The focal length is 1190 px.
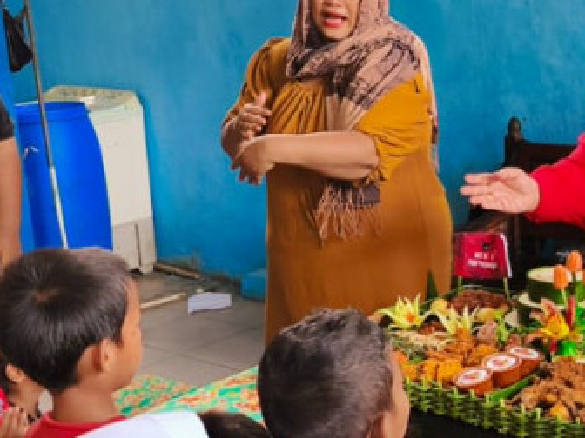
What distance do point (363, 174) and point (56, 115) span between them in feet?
10.3

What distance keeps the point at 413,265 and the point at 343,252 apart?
0.72 feet

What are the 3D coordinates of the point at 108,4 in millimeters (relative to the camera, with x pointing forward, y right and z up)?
(7138, -1088, 1280)

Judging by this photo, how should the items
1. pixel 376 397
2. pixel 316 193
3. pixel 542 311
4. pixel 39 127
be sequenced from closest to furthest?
pixel 376 397 → pixel 542 311 → pixel 316 193 → pixel 39 127

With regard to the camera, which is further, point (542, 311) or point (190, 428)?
point (542, 311)

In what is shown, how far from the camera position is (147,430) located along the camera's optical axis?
1735 mm

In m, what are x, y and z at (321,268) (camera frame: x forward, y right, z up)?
(3.40, 0.08, -0.14)

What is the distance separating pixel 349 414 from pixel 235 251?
5.10 m

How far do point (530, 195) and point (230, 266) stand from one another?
4108 mm

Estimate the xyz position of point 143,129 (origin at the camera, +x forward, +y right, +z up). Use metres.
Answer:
(7.12, -0.88, 0.53)

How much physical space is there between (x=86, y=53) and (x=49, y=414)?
18.4 feet

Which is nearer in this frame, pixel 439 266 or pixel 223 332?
pixel 439 266

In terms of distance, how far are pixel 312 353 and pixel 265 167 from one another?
1508 mm

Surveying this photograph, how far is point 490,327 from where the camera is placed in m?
2.45

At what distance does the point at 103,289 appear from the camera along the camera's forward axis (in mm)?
1962

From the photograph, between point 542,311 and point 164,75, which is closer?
point 542,311

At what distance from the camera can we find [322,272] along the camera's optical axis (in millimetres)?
3405

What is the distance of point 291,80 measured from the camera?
3.43m

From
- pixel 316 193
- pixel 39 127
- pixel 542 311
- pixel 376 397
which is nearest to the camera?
pixel 376 397

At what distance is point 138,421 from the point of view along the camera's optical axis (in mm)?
1762

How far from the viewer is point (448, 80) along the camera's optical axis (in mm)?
5252

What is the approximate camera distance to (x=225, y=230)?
22.2 feet

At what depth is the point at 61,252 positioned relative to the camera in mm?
2034
